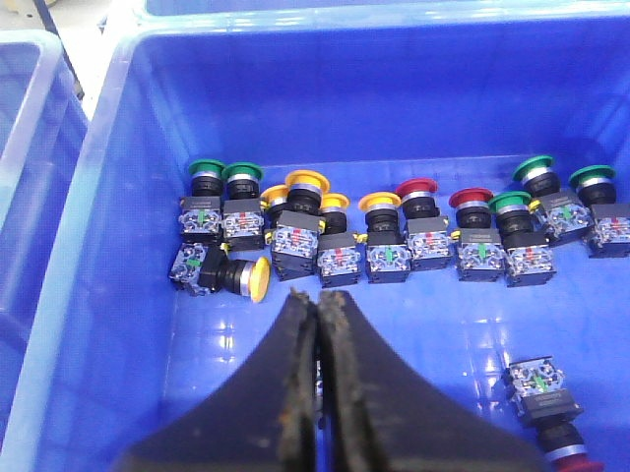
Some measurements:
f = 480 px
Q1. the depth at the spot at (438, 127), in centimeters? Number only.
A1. 44.2

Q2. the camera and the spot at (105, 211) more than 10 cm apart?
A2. yes

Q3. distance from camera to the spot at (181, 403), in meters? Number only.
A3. 0.362

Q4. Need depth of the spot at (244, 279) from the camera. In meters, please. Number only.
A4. 0.388

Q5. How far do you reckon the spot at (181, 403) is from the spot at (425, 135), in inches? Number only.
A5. 12.1

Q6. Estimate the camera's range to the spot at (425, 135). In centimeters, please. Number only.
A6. 45.1

